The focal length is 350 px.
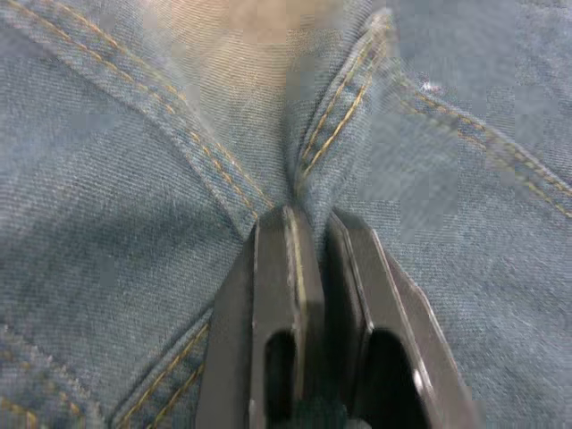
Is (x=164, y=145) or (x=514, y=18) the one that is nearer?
(x=164, y=145)

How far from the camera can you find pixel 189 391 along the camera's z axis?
7.4 centimetres

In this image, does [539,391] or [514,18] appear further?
[514,18]

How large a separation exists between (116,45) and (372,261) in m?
0.088

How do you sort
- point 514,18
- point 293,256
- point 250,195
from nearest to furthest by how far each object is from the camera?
1. point 293,256
2. point 250,195
3. point 514,18

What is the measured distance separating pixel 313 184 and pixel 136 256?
47mm

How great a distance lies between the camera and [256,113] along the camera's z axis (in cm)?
10.6

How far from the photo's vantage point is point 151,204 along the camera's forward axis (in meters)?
0.087

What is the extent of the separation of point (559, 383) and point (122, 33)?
145 mm

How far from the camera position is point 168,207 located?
0.088 meters

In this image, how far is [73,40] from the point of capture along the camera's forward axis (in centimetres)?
9.3

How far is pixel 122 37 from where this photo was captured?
9.8 cm

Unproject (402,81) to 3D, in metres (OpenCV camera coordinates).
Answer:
(0.038, -0.042, 0.113)

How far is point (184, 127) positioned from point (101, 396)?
2.58 inches

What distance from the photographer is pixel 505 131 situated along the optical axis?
11.4cm

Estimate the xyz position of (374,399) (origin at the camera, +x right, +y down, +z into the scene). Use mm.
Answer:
(16, 33, 62)

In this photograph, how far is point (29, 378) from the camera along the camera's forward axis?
6.9 cm

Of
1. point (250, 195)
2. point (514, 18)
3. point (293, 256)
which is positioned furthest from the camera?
point (514, 18)

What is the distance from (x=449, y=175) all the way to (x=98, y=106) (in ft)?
0.330

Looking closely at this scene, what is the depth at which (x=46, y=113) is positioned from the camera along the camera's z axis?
0.088m

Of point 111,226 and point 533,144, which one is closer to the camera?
point 111,226

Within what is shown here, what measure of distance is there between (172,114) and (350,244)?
0.190ft

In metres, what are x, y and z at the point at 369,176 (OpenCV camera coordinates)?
(0.024, -0.011, 0.101)
